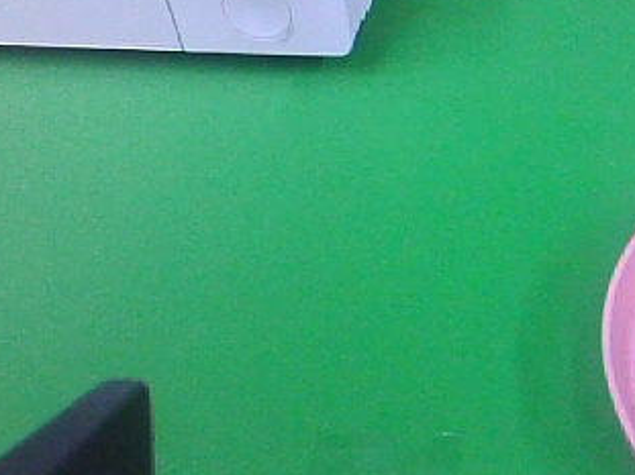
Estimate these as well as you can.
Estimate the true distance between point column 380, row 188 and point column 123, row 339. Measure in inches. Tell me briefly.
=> The distance of point column 380, row 188 from point column 123, row 339 is about 5.3 inches.
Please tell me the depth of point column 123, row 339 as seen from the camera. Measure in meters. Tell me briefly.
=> Point column 123, row 339 is at a depth of 0.454 meters.
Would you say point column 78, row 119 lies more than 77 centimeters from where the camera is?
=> No.
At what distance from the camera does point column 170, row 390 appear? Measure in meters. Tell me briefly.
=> Point column 170, row 390 is at a depth of 0.434 meters.
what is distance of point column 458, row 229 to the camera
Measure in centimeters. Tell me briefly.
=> Seen from the camera, point column 458, row 229 lies at a depth of 46.3 centimeters.
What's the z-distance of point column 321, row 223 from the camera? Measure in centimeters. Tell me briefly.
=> From the lens, point column 321, row 223 is about 47.8 centimeters away.
